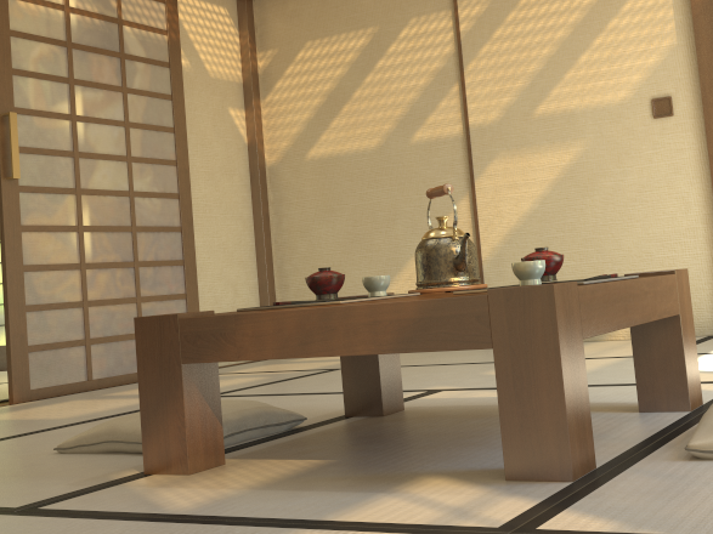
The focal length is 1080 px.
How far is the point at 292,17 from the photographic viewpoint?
6.51 m

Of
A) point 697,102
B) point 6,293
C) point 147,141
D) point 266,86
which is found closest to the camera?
point 6,293

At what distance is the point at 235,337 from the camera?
7.57 ft

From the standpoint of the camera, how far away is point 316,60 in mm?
6430

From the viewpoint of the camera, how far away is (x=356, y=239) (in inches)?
249

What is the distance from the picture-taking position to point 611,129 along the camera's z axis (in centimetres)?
550

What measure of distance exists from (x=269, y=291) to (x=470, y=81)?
1765 mm

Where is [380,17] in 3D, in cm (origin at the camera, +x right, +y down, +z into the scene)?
(14, -145, 620)

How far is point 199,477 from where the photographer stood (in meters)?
2.34

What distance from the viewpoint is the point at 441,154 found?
6026mm

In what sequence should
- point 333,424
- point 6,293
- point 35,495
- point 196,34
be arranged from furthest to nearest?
point 196,34 > point 6,293 > point 333,424 > point 35,495

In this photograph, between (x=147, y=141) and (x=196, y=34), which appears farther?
(x=196, y=34)

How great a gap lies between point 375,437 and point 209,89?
3.97m

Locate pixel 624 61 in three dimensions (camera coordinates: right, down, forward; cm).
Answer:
(138, -105, 546)

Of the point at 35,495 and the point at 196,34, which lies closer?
the point at 35,495

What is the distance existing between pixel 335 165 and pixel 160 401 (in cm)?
408

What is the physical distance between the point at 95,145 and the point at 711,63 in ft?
9.97

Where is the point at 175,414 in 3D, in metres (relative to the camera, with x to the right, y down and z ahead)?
(-0.40, 0.32, 2.39)

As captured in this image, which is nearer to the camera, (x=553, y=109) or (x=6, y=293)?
(x=6, y=293)

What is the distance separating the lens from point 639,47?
5417mm

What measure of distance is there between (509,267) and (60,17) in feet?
8.69

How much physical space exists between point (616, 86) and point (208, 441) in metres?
3.71

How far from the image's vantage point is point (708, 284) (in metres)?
5.29
